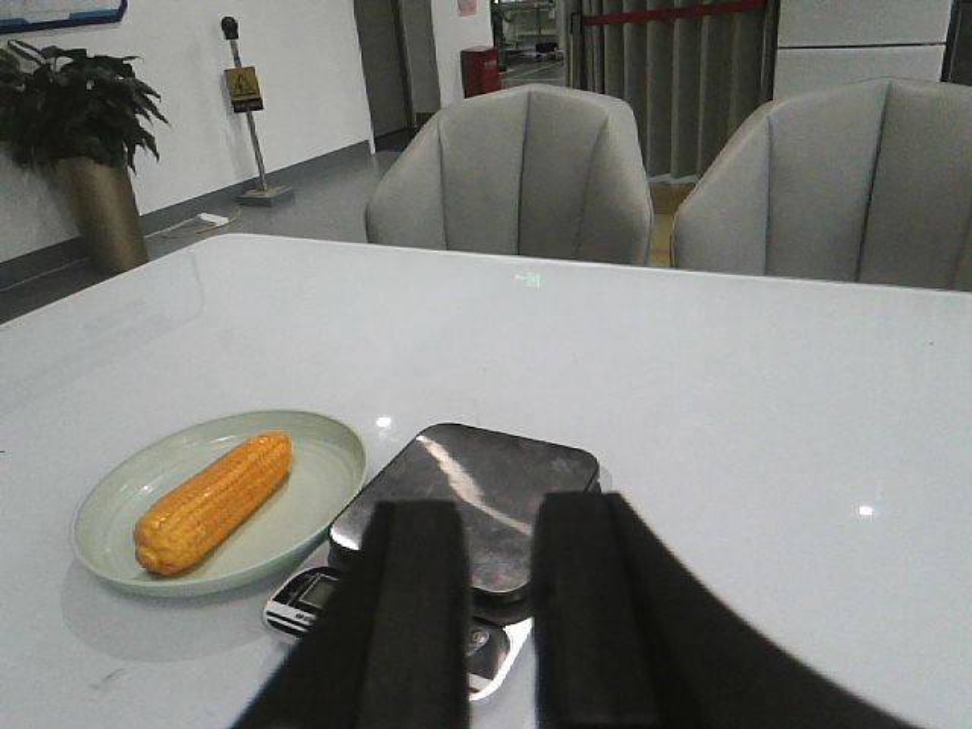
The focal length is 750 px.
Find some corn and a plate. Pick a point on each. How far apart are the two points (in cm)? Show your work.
Corn: at (201, 512), depth ≈ 48.1 cm
Plate: at (278, 535), depth ≈ 50.2 cm
Difference across the image ≈ 4.8 cm
Depth difference = 50.2 - 48.1 = 2.1 cm
Total distance = √(difference across the image² + depth difference²) = √(4.8² + 2.1²) = 5.2 cm
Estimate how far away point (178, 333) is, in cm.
85.1
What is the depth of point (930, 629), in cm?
40.5
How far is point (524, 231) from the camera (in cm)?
129.4
